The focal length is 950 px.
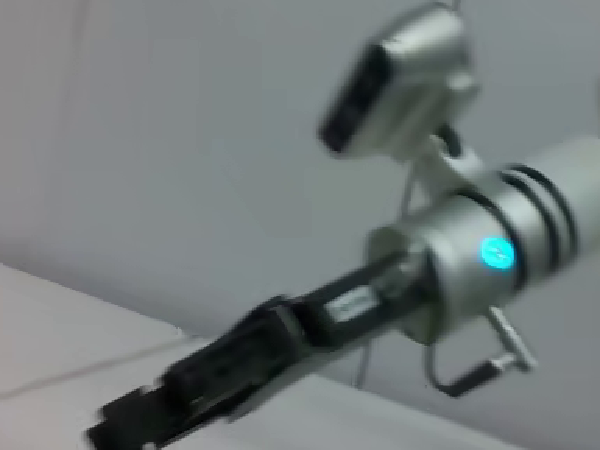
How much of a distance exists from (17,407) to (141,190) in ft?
1.262

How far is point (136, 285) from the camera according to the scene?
3.288 ft

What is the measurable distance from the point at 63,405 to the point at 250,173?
360mm

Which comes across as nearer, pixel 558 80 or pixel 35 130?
pixel 558 80

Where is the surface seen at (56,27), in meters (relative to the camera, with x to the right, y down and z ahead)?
(-0.257, -0.210, 1.005)

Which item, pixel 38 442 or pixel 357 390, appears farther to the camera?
pixel 357 390

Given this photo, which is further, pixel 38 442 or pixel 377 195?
pixel 377 195

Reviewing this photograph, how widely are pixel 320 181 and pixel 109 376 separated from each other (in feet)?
0.971

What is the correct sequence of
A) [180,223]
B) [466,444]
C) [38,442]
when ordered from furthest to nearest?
[180,223] → [466,444] → [38,442]

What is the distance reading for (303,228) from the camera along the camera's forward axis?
0.944 metres

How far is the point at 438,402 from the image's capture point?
90.9cm

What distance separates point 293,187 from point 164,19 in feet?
0.721

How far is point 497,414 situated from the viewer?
2.928ft

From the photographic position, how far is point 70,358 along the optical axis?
76.8 cm

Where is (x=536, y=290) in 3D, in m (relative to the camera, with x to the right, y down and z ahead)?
(0.218, 0.060, 0.878)

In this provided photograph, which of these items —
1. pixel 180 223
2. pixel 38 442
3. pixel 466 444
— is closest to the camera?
pixel 38 442

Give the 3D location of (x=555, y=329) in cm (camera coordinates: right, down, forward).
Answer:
(23.3, 9.6, 87.4)

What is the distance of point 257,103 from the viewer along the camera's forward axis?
0.948m

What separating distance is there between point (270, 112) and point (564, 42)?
0.286 m

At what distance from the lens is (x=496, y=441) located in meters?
0.863

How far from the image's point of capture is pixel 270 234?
0.954 m

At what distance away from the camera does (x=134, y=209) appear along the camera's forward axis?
39.25 inches

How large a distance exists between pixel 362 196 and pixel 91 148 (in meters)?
0.299
